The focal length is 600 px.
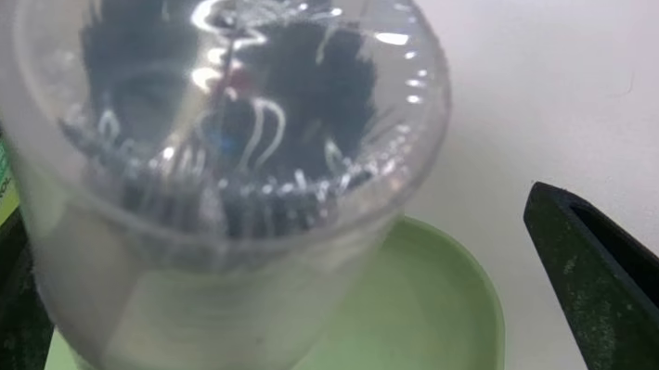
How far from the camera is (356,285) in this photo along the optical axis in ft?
0.69

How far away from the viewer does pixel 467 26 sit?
30.8cm

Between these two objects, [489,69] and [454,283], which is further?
[489,69]

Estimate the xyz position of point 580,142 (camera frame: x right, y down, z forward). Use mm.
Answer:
(109, -18, 280)

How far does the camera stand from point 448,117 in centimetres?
26.6

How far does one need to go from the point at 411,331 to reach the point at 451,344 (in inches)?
0.56

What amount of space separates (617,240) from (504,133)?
170 mm

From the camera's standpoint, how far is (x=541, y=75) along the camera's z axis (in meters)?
0.30

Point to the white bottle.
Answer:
(210, 185)

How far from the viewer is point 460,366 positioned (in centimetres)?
20.2

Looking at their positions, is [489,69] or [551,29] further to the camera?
[551,29]

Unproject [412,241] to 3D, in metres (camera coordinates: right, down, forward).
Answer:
(0.029, 0.021, 0.222)

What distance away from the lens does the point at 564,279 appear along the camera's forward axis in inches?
4.47

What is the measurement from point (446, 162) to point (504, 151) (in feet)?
0.09

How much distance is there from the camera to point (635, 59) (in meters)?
0.32

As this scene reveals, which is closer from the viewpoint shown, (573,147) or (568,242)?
(568,242)

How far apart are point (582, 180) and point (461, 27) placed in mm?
95

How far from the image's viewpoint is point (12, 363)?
81 mm
